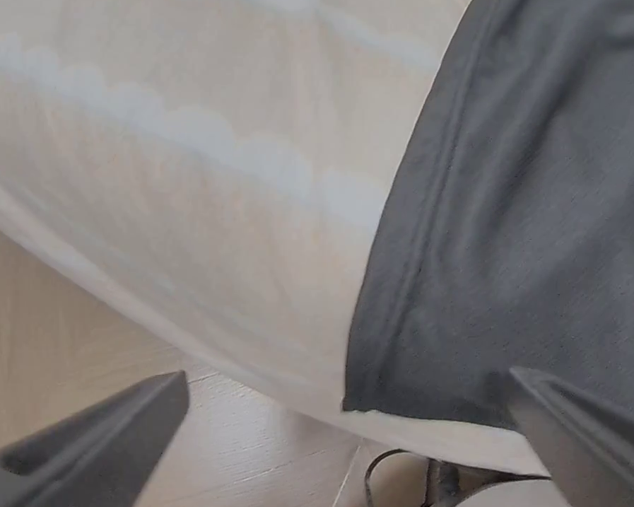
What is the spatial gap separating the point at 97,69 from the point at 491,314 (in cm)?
16.4

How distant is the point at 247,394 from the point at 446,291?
0.42 metres

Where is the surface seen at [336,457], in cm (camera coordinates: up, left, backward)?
(-26.1, -2.1, -44.3)

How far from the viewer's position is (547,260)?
10.5 centimetres

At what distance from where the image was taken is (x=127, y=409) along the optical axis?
0.259 feet

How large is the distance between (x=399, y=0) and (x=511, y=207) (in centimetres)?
11.6

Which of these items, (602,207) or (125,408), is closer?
(125,408)

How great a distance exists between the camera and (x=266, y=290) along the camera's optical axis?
0.12 m

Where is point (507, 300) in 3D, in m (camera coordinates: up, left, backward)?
(-0.016, -0.057, -0.103)

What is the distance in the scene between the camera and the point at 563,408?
0.231ft

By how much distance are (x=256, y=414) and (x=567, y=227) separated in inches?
17.52

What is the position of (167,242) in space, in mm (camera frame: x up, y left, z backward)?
(3, 54, -128)

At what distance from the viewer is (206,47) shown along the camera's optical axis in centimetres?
12.3

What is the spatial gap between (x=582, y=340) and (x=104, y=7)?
0.23 meters

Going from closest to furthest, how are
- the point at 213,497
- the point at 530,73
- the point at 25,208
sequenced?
1. the point at 530,73
2. the point at 25,208
3. the point at 213,497

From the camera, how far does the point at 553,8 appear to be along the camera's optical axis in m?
0.16

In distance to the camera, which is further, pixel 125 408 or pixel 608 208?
pixel 608 208

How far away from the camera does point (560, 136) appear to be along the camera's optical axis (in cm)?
12.1

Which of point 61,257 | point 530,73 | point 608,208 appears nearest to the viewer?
point 608,208

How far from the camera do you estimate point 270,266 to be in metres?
0.12

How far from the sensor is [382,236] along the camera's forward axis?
0.354ft

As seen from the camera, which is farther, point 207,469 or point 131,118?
point 207,469
